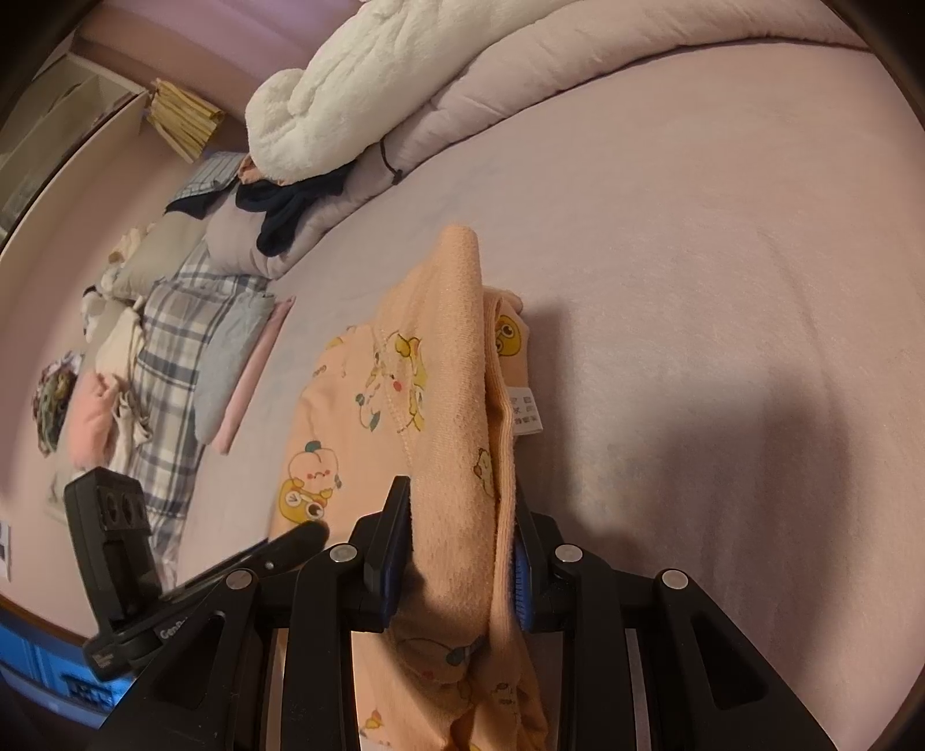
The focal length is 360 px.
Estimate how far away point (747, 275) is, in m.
0.089
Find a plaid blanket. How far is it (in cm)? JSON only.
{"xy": [188, 306], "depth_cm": 58.5}
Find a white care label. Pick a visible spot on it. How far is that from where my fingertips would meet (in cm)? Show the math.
Where the fingertips would meet: at (464, 496), depth ≈ 12.9 cm
White care label: at (528, 423), depth ≈ 11.7 cm
Ahead = object depth - fingertip depth = 11.7 - 12.9 = -1.2 cm
Right of the fingertips ≈ 2.1 cm
Down from the fingertips ≈ -2.8 cm
Straight-line distance = √(ahead² + right² + down²) = √((-1.2)² + 2.1² + (-2.8)²) = 3.7 cm
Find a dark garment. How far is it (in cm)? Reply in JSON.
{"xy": [284, 204], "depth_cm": 44.5}
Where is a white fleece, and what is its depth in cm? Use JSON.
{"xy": [313, 118], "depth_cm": 28.0}
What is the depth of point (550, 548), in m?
0.080
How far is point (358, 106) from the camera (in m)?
0.271
